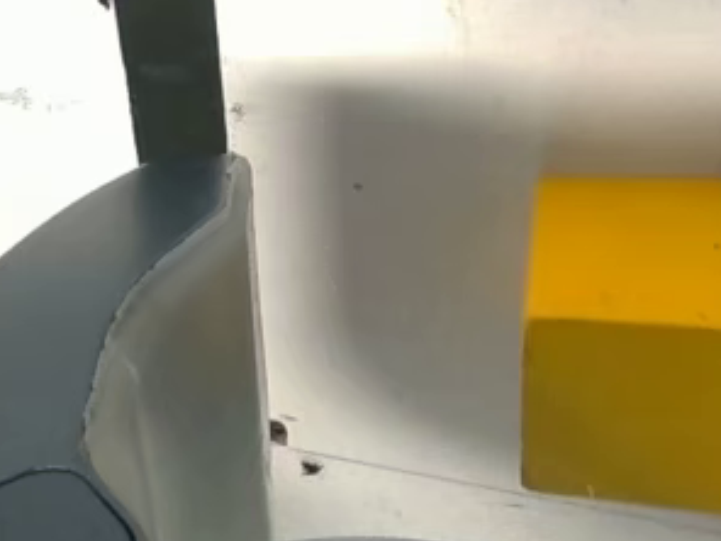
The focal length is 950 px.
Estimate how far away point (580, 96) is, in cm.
16.1
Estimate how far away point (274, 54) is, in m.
0.17
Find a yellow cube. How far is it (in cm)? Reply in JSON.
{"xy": [666, 313], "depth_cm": 13.8}
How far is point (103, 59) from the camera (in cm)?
18.5
